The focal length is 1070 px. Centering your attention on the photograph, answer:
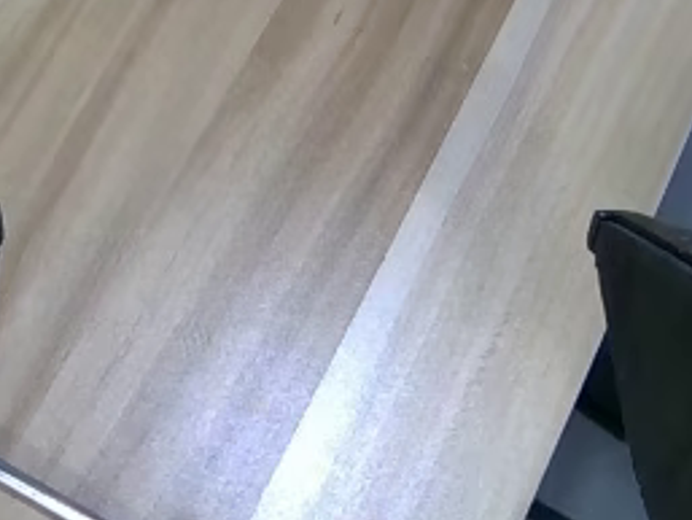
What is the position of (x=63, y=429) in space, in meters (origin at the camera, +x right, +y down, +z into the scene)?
(-0.066, 0.039, 0.245)

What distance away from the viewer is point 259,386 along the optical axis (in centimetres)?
24.8

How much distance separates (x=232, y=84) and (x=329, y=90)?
2.5 cm

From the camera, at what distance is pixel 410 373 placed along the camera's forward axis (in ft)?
0.814

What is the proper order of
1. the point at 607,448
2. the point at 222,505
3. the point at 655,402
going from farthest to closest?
1. the point at 607,448
2. the point at 222,505
3. the point at 655,402

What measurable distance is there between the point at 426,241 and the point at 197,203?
0.187ft

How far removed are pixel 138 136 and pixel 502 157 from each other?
92 millimetres

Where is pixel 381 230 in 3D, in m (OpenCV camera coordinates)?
(0.008, -0.008, 0.260)

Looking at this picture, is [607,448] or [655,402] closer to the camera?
[655,402]

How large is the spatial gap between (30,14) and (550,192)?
146 mm

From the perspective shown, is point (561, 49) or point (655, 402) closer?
point (655, 402)

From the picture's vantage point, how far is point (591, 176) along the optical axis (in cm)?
26.4

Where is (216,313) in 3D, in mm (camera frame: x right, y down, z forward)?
(-31, 13, 254)

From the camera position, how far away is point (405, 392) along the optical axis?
24.7cm

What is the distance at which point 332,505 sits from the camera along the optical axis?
0.784ft

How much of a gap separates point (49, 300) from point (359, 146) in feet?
0.281

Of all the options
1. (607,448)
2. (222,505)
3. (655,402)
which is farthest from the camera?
(607,448)

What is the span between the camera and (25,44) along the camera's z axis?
280 mm

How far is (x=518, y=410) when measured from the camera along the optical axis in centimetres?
24.5

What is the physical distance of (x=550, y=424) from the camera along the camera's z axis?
24.4cm

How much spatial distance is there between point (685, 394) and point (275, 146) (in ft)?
0.572

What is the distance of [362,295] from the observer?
255 mm

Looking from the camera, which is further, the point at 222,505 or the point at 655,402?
the point at 222,505
